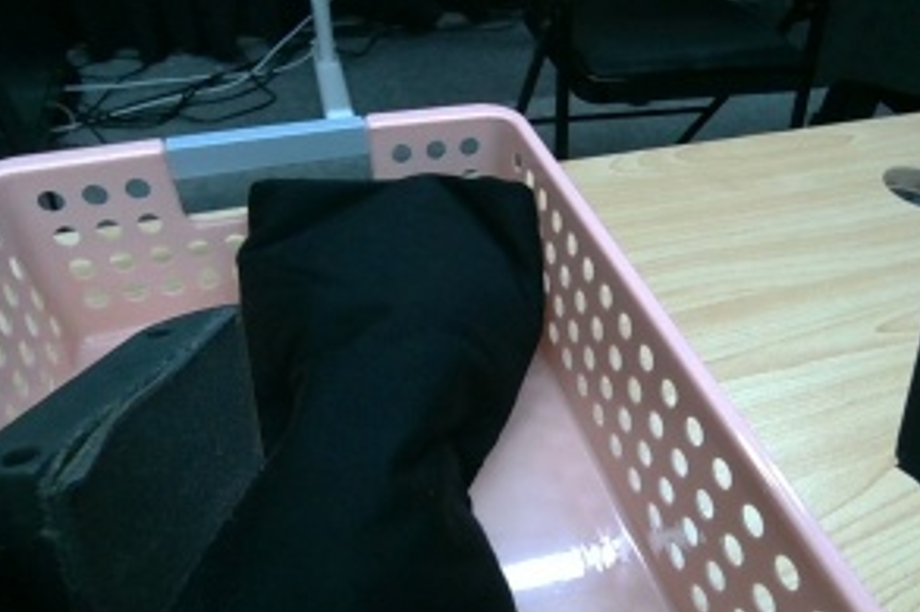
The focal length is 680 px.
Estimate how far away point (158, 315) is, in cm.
30.2
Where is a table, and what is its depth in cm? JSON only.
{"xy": [827, 265], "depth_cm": 37.1}
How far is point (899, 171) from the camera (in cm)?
44.8
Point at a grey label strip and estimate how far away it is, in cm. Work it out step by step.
Position in the image: (268, 155)
Opposite edges: (167, 160), (366, 134)
Size in pixels = √((366 − 167)² + (160 − 134)²) = 201 px
Physical size ≈ 7.8 cm
Depth = focal length × physical size ÷ size in pixels = 680 × 7.8 ÷ 201 = 26.4 cm
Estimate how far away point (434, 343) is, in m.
0.21
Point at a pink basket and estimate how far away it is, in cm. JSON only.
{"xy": [673, 437], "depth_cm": 20.9}
